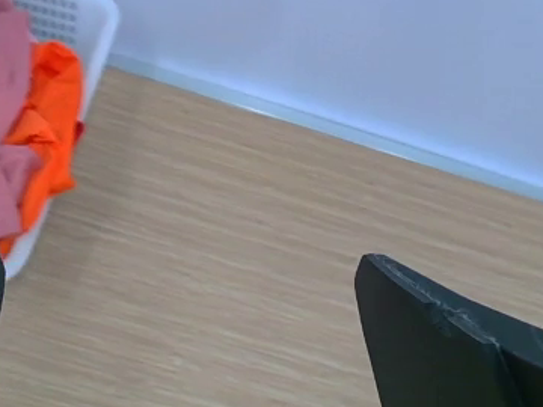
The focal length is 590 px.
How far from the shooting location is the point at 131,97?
677 millimetres

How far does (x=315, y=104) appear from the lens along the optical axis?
73.4 centimetres

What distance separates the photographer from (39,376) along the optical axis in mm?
485

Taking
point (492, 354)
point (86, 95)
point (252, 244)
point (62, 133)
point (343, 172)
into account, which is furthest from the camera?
point (343, 172)

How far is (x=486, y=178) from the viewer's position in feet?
2.504

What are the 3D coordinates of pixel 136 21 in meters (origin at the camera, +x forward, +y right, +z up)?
(0.673, -0.157, 0.212)

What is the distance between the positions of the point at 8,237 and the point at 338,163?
0.404 meters

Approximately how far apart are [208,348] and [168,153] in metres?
0.224

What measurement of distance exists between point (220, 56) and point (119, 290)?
0.308 metres

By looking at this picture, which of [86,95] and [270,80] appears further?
[270,80]

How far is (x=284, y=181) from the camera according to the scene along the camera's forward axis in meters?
0.673

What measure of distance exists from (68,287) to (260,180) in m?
0.242

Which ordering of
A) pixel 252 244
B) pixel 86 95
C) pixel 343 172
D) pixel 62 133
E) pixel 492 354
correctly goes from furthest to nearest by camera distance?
pixel 343 172 → pixel 252 244 → pixel 86 95 → pixel 62 133 → pixel 492 354

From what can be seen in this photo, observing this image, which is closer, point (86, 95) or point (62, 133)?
point (62, 133)

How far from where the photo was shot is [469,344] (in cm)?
9.8

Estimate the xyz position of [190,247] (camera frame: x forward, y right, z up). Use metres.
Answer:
(0.593, -0.082, -0.045)

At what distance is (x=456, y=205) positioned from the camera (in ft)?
2.386

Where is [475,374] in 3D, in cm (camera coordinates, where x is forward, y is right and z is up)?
(9.7, 3.2, -2.7)

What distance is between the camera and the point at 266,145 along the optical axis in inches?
27.32

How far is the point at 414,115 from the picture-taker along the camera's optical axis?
727 millimetres

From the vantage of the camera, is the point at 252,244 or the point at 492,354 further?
the point at 252,244

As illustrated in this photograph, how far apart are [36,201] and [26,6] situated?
270 millimetres

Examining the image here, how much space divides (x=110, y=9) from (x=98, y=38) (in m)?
0.038
